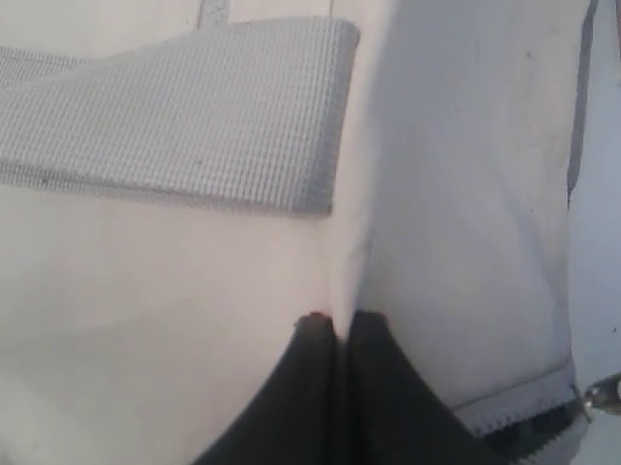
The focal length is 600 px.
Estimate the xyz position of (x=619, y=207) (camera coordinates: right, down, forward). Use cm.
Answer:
(26.0, -2.1, 50.1)

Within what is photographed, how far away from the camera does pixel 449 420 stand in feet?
0.27

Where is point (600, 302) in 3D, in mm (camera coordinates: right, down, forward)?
(235, 56, 487)

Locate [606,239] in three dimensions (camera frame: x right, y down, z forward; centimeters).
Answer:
(24.4, 0.5, 49.1)

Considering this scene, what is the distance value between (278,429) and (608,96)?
1.617ft

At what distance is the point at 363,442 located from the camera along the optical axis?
8.6 cm

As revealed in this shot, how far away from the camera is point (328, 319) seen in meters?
0.11

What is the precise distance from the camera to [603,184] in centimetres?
48.3

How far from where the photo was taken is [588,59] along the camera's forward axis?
459 mm

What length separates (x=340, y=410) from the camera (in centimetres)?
11.1

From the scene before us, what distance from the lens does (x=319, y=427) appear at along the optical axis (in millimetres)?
81

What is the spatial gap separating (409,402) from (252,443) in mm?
23

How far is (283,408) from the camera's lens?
0.08 m

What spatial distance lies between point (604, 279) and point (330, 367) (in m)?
0.46

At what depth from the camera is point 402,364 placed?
0.314 feet
